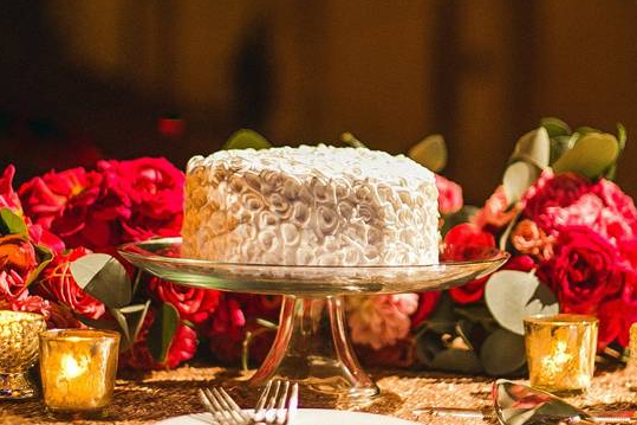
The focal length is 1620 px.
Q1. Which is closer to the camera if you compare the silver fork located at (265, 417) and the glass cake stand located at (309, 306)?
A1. The silver fork is in front.

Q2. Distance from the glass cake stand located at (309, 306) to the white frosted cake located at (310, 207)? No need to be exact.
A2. Around 13 centimeters, point to point.

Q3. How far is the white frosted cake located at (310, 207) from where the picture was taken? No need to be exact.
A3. 128 centimeters.

